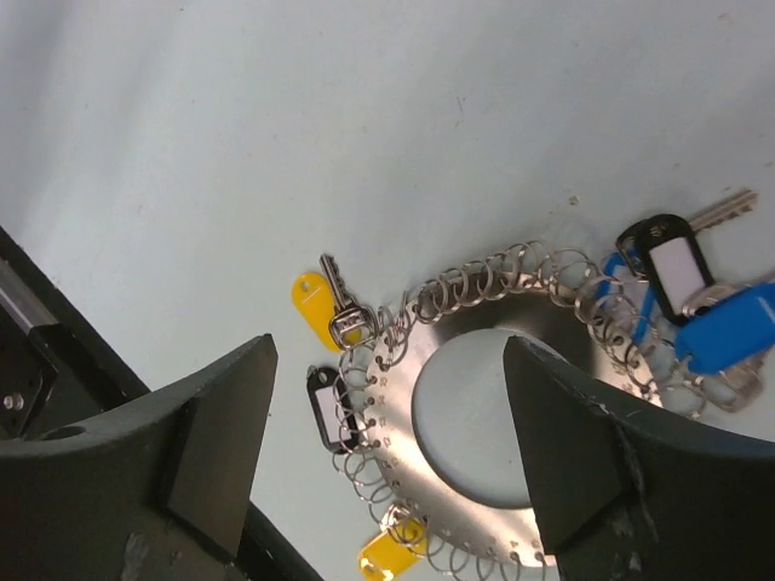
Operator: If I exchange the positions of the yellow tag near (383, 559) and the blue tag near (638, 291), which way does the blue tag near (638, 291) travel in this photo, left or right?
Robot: left
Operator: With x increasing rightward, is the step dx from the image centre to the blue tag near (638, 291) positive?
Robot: yes
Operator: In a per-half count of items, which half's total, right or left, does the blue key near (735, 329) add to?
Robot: right
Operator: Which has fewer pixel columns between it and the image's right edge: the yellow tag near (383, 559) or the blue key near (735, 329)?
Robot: the blue key
